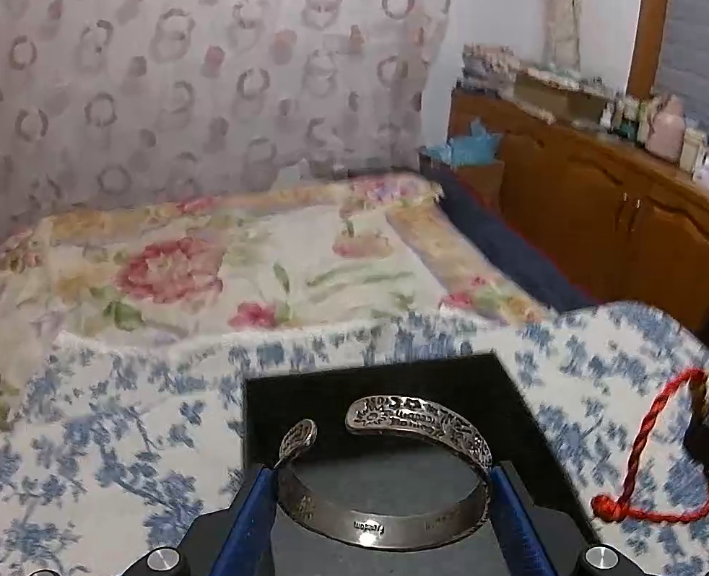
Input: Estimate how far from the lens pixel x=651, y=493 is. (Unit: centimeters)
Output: 20.1 cm
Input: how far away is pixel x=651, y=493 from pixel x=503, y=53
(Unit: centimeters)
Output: 225.0 cm
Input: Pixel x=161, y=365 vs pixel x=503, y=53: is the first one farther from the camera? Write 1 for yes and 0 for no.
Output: 0
